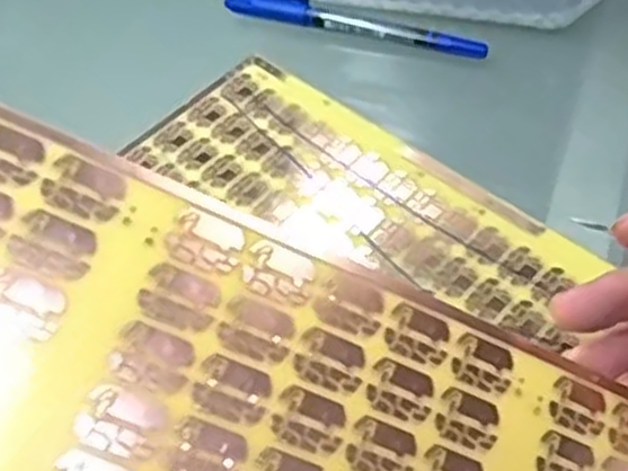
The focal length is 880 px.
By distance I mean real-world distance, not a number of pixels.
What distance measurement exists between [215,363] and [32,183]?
0.063 m

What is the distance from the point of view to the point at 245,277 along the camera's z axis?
23.5cm

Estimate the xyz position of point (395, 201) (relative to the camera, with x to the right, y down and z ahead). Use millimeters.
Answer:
(36, -14, 379)

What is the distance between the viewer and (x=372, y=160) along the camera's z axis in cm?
39.8

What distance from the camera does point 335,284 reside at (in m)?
0.240

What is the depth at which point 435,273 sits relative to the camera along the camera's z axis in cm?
35.8

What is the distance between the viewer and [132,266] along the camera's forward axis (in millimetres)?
228

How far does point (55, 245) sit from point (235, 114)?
8.32 inches

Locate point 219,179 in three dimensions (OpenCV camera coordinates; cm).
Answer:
(-4.1, -2.4, 40.3)

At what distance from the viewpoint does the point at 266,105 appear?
0.429 metres

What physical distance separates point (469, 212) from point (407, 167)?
0.039 m

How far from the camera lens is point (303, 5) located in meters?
0.458

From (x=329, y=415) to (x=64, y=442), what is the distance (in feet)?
0.209

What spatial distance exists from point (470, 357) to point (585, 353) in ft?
0.128

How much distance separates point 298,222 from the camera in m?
0.377

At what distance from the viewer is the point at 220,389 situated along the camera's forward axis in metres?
0.222

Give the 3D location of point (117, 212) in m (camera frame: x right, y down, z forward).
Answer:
(-0.049, -0.005, 0.233)
